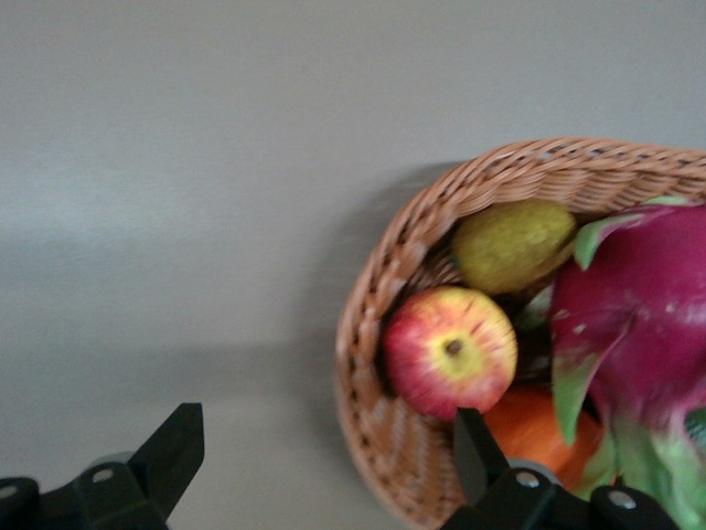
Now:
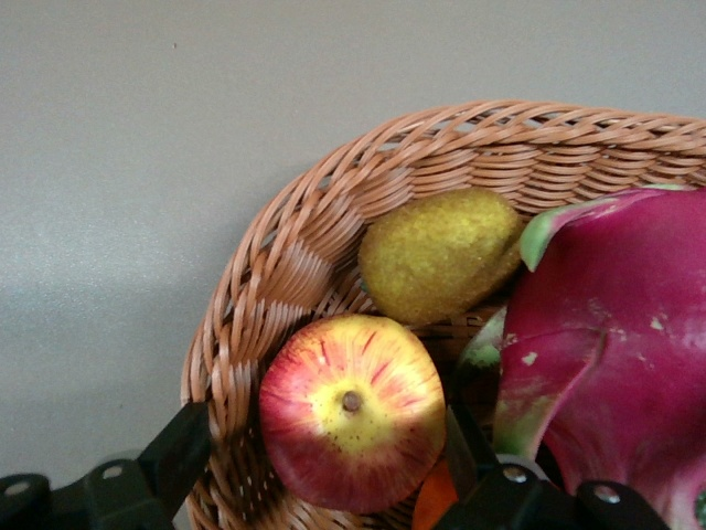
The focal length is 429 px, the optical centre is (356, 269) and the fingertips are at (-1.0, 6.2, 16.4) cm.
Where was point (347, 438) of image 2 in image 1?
[451, 370]
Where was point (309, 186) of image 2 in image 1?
[431, 199]
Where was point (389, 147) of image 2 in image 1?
[488, 169]
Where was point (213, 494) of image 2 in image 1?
[358, 402]
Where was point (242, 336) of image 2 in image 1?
[381, 301]
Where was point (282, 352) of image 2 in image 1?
[404, 312]
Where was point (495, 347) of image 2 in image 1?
[541, 315]
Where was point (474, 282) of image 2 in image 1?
[540, 267]
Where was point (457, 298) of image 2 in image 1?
[526, 278]
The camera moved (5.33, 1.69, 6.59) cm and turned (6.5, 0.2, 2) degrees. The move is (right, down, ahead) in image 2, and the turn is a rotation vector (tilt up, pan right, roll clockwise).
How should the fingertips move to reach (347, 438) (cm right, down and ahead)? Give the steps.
In image 1: (451, 370)
Lens distortion: small
Corrected for the turn = (451, 370) rotated by (-6.5, -0.2, -2) degrees = (457, 419)
Shift in x = 457 - 347 = 110 px
Pixels from centre = 457 - 356 = 101 px
Depth = (focal length × move right - pixels from centre × move ahead) / shift = (429 × 5.33 - 101 × 6.59) / 110 = (2286.57 - 665.59) / 110 = 1620.98 / 110 = 14.7 cm
Right of the camera = (x - centre x) × depth / focal length = (347 - 356) × 14.7 / 429 = -0.3 cm
Down from the camera = (y - centre y) × depth / focal length = (438 - 269) × 14.7 / 429 = 5.8 cm
From the fingertips = (right, down, depth) - fingertips = (-0.3, 5.8, 14.7) - (-1.0, 6.2, 16.4) = (0.7, -0.4, -1.7) cm
Would closing now pinch that exact spot? yes
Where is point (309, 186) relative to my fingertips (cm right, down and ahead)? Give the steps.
In image 1: (431, 199)
Lens distortion: small
Corrected for the turn = (431, 199) rotated by (-6.5, -0.2, -2) degrees = (427, 246)
Shift in x = 427 - 309 = 118 px
Pixels from centre = 427 - 356 = 71 px
Depth = (focal length × move right - pixels from centre × move ahead) / shift = (429 × 5.33 - 71 × 6.59) / 118 = (2286.57 - 467.89) / 118 = 1818.68 / 118 = 15.4 cm
Right of the camera = (x - centre x) × depth / focal length = (309 - 356) × 15.4 / 429 = -1.7 cm
Down from the camera = (y - centre y) × depth / focal length = (186 - 269) × 15.4 / 429 = -3.0 cm
From the fingertips = (right, down, depth) - fingertips = (-1.7, -3.0, 15.4) - (-1.0, 6.2, 16.4) = (-0.7, -9.2, -1.0) cm
Would closing now pinch that exact spot? no
